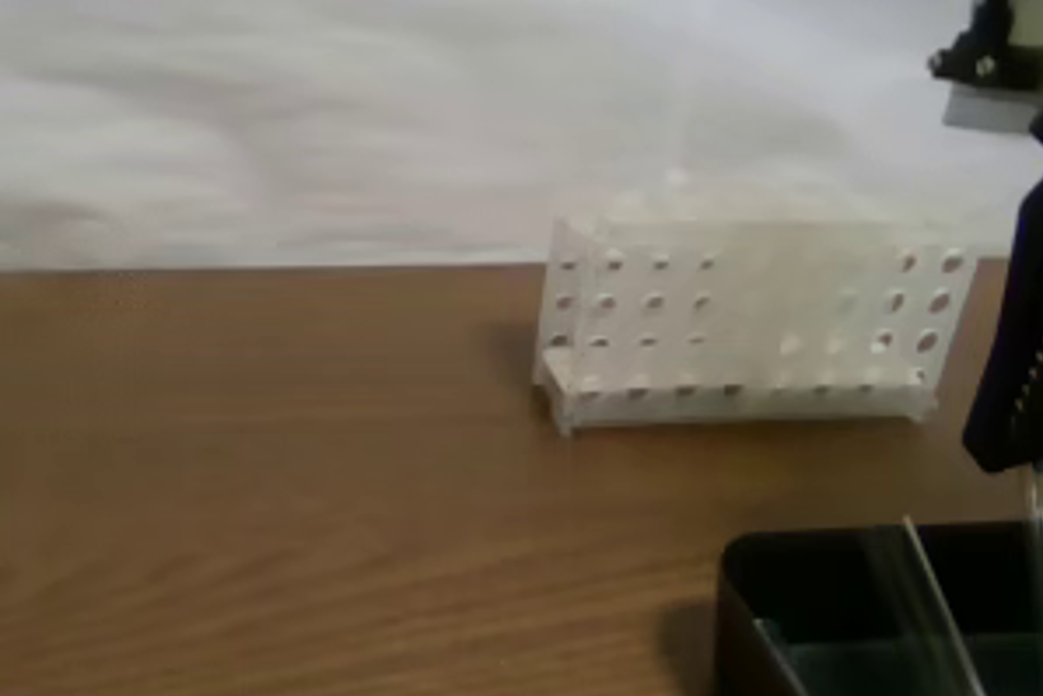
Report the longest visible dimension of the white perforated rack located at (719, 323). Report lengths in mm.
Answer:
It measures roughly 187 mm.
